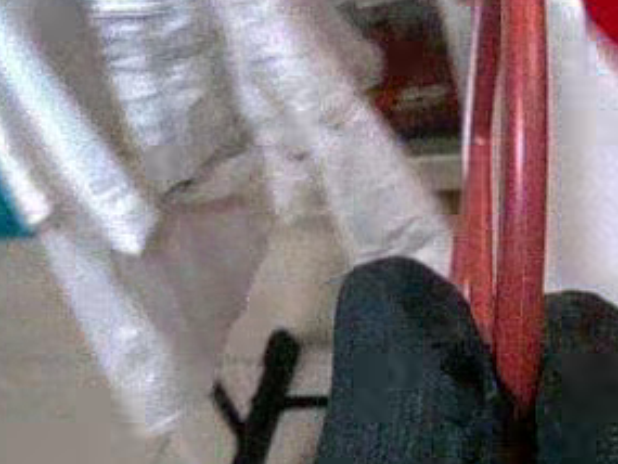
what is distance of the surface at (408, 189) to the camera 59.8 centimeters
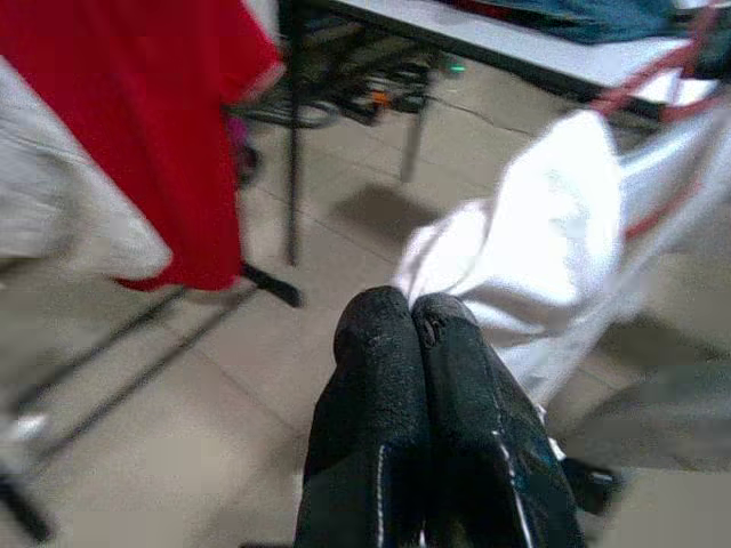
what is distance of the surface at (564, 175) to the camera 13.5 centimeters
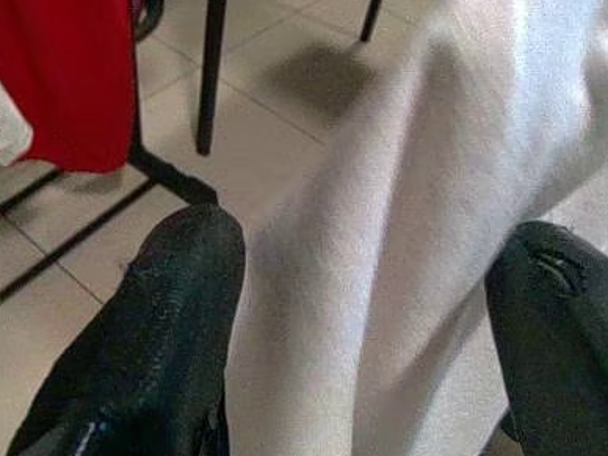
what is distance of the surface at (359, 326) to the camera 9.5 centimeters
